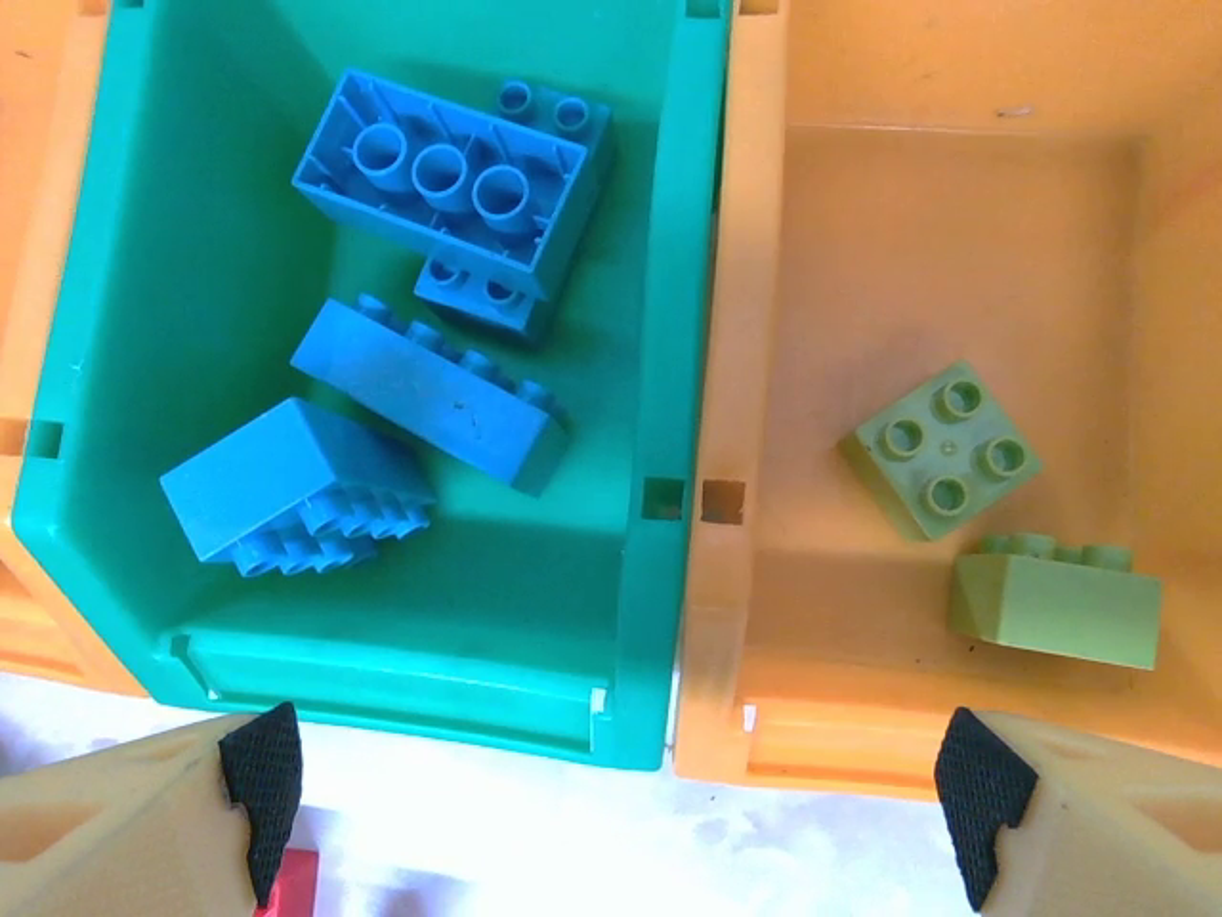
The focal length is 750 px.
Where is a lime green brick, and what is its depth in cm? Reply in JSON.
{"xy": [944, 453], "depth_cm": 17.2}
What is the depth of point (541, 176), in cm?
17.8
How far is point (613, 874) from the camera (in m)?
0.192
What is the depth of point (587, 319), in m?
0.207
